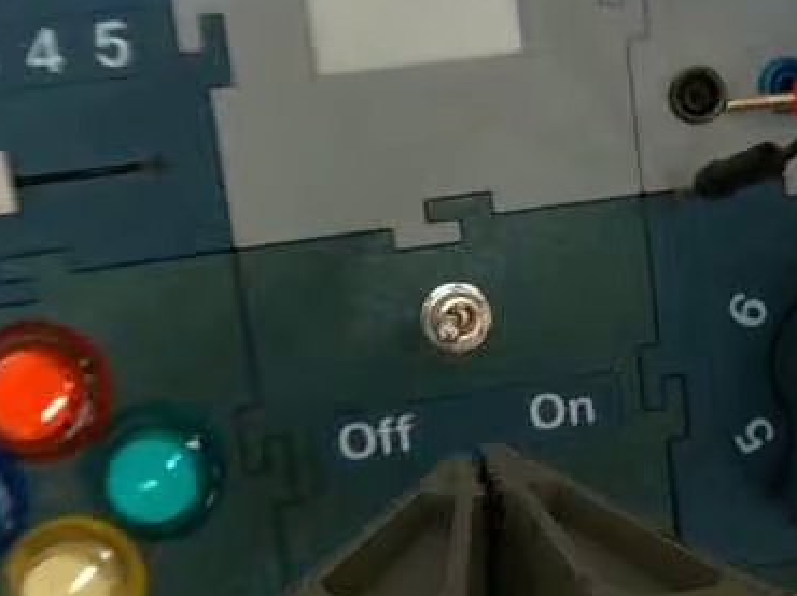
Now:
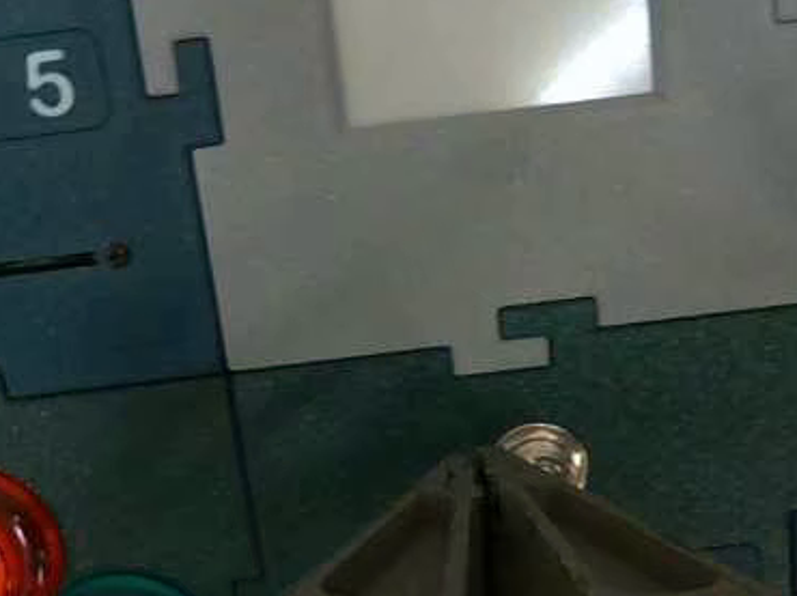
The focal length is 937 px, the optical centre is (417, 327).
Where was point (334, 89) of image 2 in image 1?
[309, 48]
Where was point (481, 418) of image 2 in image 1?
[415, 281]
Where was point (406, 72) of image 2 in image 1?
[357, 37]
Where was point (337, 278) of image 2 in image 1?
[311, 180]
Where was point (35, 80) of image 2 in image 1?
[102, 41]
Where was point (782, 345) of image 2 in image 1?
[621, 225]
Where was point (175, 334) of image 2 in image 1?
[197, 221]
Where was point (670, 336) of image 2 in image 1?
[544, 219]
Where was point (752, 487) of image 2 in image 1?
[608, 329]
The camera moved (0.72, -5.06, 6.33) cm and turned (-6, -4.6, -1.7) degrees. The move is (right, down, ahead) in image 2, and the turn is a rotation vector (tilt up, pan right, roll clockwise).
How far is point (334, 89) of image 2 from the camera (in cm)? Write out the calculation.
Match in image 1: (309, 48)
Lens distortion: small
Without the rotation = (309, 48) rotated by (6, 4.6, 1.7) degrees = (392, -63)
Shift in y = -63 - 89 = -152 px
Pixels from centre = -63 - 327 = -390 px
Depth = (focal length * move down - pixels from centre * move ahead) / shift = (937 * (-5.06) - (-390) * 6.33) / (-152) = (-4741.22 - (-2468.7)) / (-152) = -2272.52 / (-152) = 15.0 cm
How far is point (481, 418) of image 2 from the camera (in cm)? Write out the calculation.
Match in image 1: (415, 281)
Lens distortion: small
Without the rotation = (415, 281) rotated by (6, 4.6, 1.7) degrees = (494, 183)
Shift in y = 183 - 418 = -235 px
Pixels from centre = 183 - 327 = -144 px
Depth = (focal length * move down - pixels from centre * move ahead) / shift = (937 * (-5.06) - (-144) * 6.33) / (-235) = (-4741.22 - (-911.52)) / (-235) = -3829.7 / (-235) = 16.3 cm
